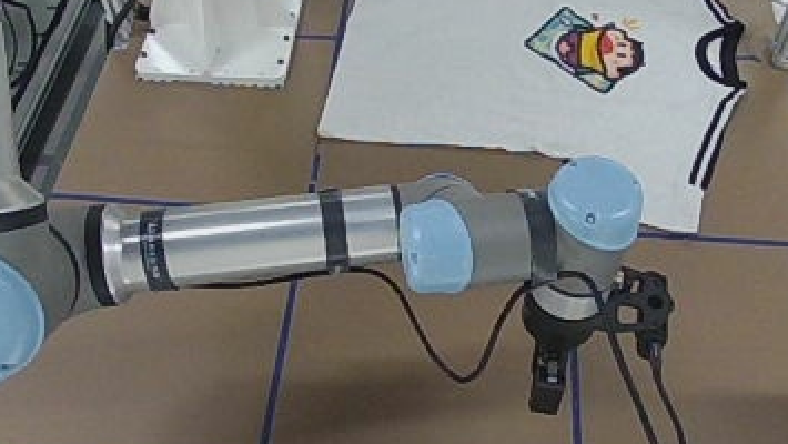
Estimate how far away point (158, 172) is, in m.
1.304
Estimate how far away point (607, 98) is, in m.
1.393
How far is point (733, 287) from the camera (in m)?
1.184
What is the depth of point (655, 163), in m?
1.309
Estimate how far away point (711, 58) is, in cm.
144.9
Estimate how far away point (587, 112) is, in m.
1.373
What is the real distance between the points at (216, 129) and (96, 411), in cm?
50.6
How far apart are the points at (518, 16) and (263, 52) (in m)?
0.470
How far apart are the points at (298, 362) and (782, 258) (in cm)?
72.1
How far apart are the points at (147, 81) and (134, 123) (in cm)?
9.1
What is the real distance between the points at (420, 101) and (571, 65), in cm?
28.5
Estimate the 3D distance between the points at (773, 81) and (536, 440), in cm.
79.4
